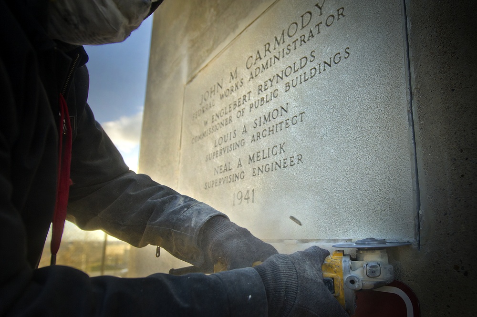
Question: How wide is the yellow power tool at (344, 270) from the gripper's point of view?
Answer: 9.0 cm

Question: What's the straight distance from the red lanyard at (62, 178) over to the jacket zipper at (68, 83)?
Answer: 12.1 cm

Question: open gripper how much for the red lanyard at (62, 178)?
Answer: 1.6 cm

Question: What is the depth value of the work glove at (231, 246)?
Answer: 58.3 cm

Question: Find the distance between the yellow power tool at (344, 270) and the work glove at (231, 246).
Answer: 15.4 cm

